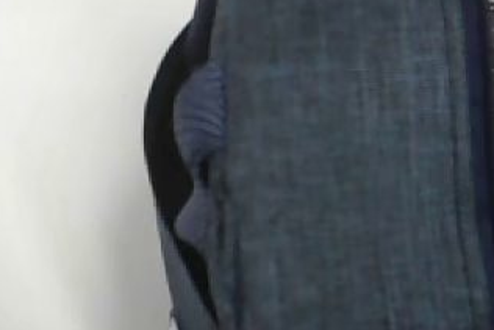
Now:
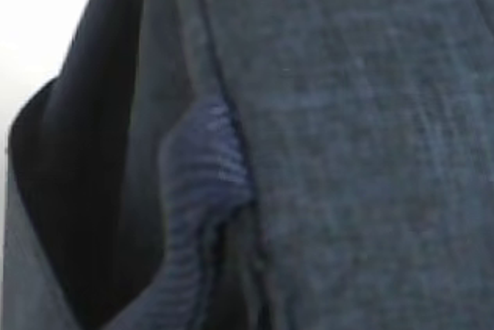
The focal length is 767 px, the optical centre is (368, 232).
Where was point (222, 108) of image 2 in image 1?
[218, 73]
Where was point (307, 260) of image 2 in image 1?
[247, 197]
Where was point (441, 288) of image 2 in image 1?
[348, 230]
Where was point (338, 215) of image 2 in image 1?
[276, 164]
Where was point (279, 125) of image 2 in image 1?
[247, 89]
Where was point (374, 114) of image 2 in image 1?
[322, 83]
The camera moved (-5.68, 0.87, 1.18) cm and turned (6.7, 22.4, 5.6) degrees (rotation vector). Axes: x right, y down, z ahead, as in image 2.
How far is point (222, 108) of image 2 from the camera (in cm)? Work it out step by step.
Same point in image 1: (218, 73)
Lens distortion: small
Without the rotation = (218, 73) rotated by (-6.7, -22.4, -5.6) degrees = (-146, 180)
Shift in x = -146 − 222 = -368 px
Pixels from centre = -146 − 368 = -514 px
Depth = (focal length × move right − pixels from centre × move ahead) / shift = (767 × (-5.68) − (-514) × 1.18) / (-368) = (-4356.56 − (-606.52)) / (-368) = -3750.04 / (-368) = 10.2 cm
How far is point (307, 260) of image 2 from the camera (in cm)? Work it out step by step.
Same point in image 1: (247, 197)
Lens distortion: small
Without the rotation = (247, 197) rotated by (-6.7, -22.4, -5.6) degrees = (-99, 320)
Shift in x = -99 − 307 = -406 px
Pixels from centre = -99 − 368 = -467 px
Depth = (focal length × move right − pixels from centre × move ahead) / shift = (767 × (-5.68) − (-467) × 1.18) / (-406) = (-4356.56 − (-551.06)) / (-406) = -3805.5 / (-406) = 9.4 cm
